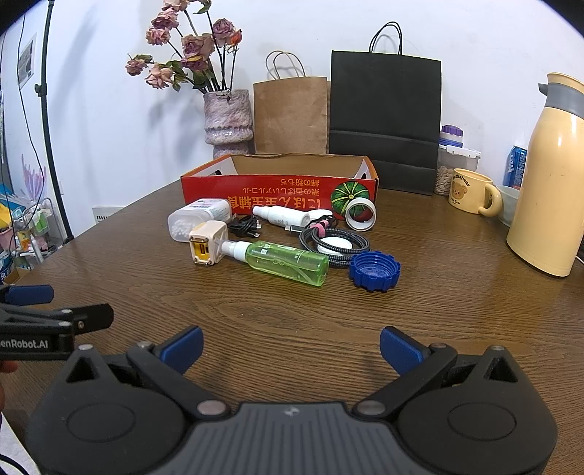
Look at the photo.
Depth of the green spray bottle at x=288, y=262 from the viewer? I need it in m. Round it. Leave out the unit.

0.27

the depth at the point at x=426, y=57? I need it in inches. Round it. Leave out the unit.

19

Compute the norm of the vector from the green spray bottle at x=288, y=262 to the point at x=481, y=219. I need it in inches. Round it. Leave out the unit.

17

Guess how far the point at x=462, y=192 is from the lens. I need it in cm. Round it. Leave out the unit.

47

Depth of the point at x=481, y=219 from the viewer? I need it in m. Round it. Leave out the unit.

0.45

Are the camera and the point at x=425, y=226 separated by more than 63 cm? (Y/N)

N

